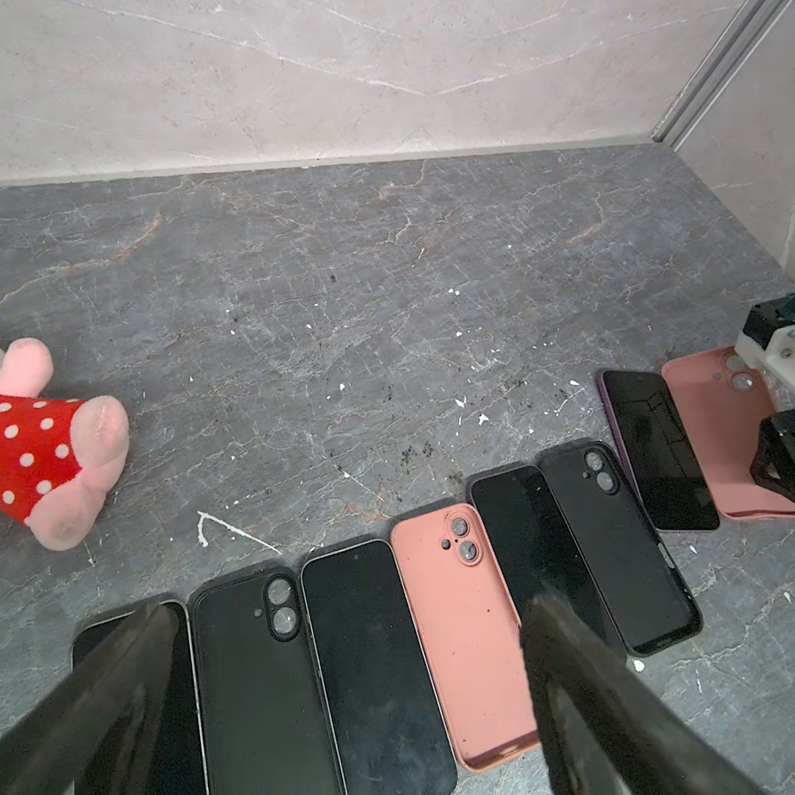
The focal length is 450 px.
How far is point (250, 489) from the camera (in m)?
0.350
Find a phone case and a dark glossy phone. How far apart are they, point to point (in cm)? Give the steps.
Phone case: at (267, 738), depth ≈ 27.4 cm
Dark glossy phone: at (378, 686), depth ≈ 29.5 cm
Difference in the image plane ≈ 7.2 cm
Depth difference = 29.5 − 27.4 = 2.1 cm
Total distance = √(difference in the image plane² + depth difference²) = √(7.2² + 2.1²) = 7.5 cm
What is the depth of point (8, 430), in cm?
28.2
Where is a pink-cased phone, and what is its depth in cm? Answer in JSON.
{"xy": [458, 591], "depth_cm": 33.0}
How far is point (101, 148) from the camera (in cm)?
50.5
